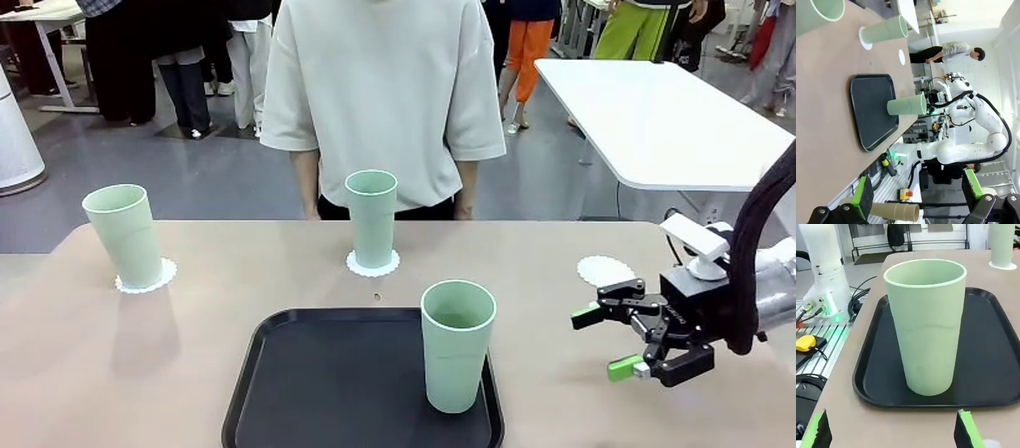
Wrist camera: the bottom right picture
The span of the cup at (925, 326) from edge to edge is 0.075 metres.
